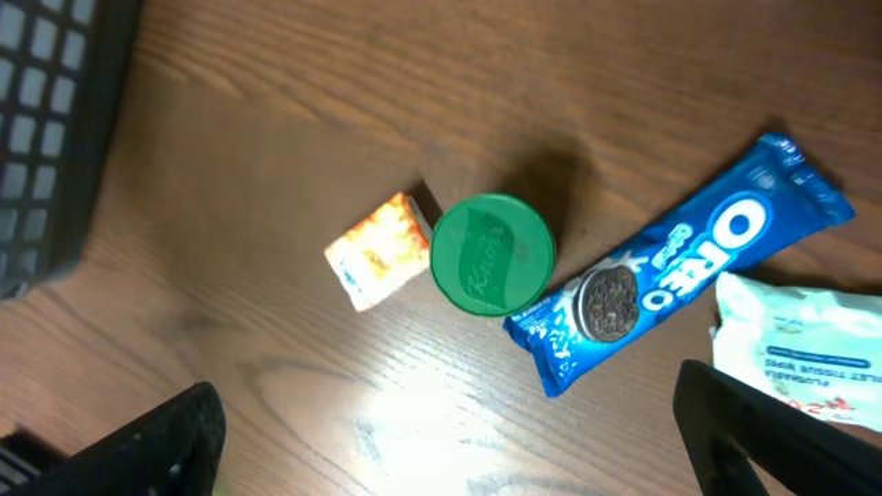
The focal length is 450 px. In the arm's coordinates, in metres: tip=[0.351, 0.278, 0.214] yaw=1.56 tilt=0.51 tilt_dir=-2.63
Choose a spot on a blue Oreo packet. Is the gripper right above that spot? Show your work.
Blue Oreo packet: at (769, 201)
Going straight down, the gripper lands at: (511, 316)
Gap right in the picture ≈ 0.137 m
Gap up in the picture ≈ 0.062 m
Picture right, in the arm's axes = (cos(yaw), sin(yaw)) = (cos(1.56), sin(1.56)) = (0.011, 1.000)
Picture up, in the arm's axes = (-sin(yaw), cos(yaw)) = (-1.000, 0.011)
Move = gap right × picture right + gap up × picture up = 0.137 × (0.011, 1.000) + 0.062 × (-1.000, 0.011) = (-0.060, 0.138) m
Goal = tip + move = (0.351, 0.278) + (-0.060, 0.138) = (0.291, 0.416) m
Distance to move = √((-0.060)² + 0.138²) = 0.150 m
Lined up (within 0.02 m)? 0.150 ≥ 0.02, so no
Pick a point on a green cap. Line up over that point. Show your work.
Green cap: at (491, 236)
Going straight down, the gripper lands at: (511, 316)
Gap right in the picture ≈ -0.010 m
Gap up in the picture ≈ 0.042 m
Picture right, in the arm's axes = (cos(yaw), sin(yaw)) = (cos(1.56), sin(1.56)) = (0.011, 1.000)
Picture up, in the arm's axes = (-sin(yaw), cos(yaw)) = (-1.000, 0.011)
Move = gap right × picture right + gap up × picture up = -0.010 × (0.011, 1.000) + 0.042 × (-1.000, 0.011) = (-0.042, -0.010) m
Goal = tip + move = (0.351, 0.278) + (-0.042, -0.010) = (0.309, 0.268) m
Distance to move = √((-0.042)² + (-0.010)²) = 0.043 m
Lined up to begin with (within 0.02 m)? 0.043 ≥ 0.02, so no
